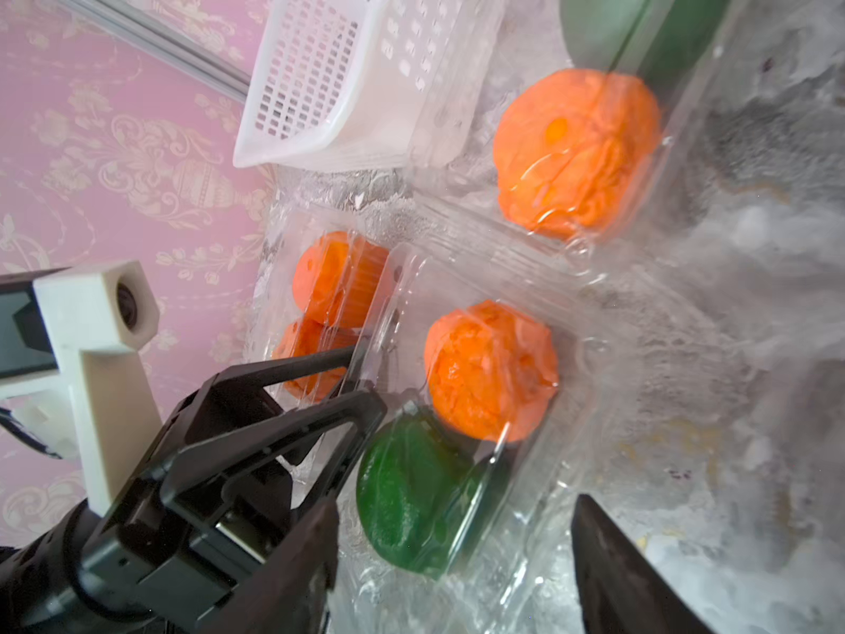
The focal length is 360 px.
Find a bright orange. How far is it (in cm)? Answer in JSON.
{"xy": [578, 134], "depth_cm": 13.3}
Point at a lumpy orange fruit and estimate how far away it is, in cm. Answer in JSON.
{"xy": [489, 353], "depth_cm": 15.4}
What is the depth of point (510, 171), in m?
0.150
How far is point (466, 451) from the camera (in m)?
0.167
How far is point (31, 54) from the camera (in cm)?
53.0
